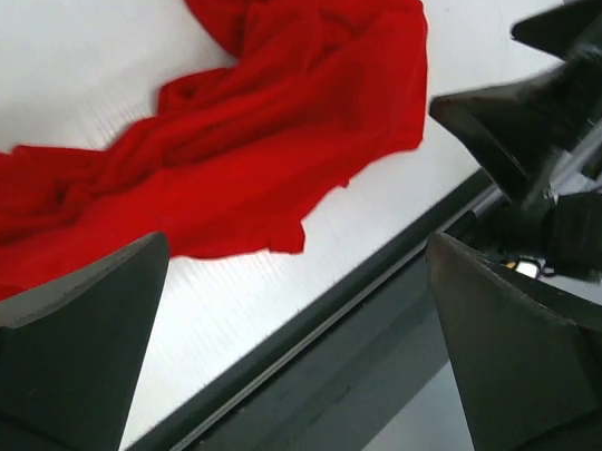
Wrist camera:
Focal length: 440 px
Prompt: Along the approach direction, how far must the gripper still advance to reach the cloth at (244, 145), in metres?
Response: 0.154 metres.

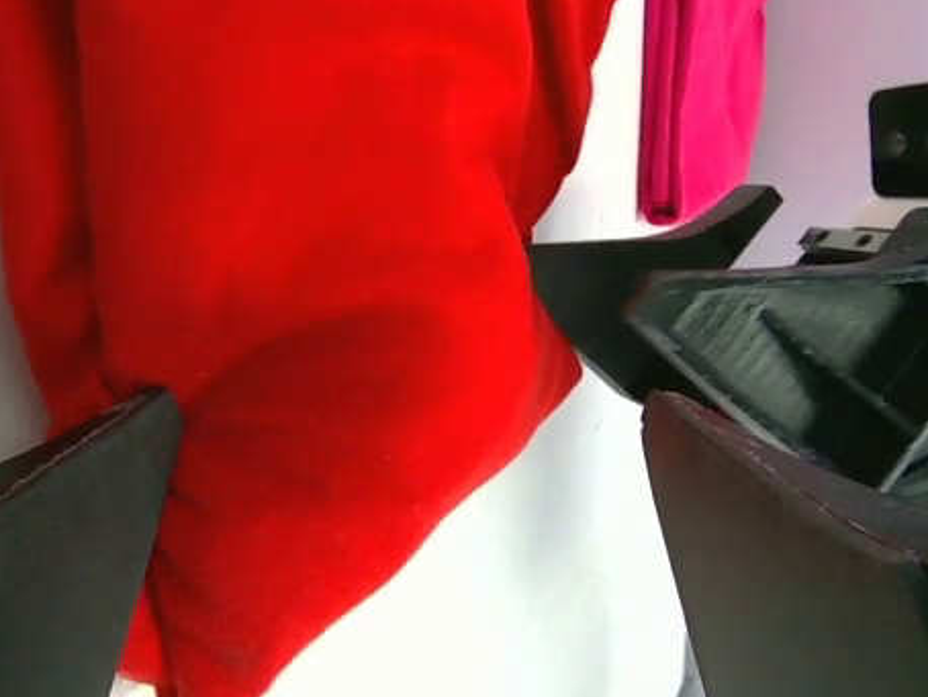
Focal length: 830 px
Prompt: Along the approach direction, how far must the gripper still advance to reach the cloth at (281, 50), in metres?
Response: 0.043 metres.

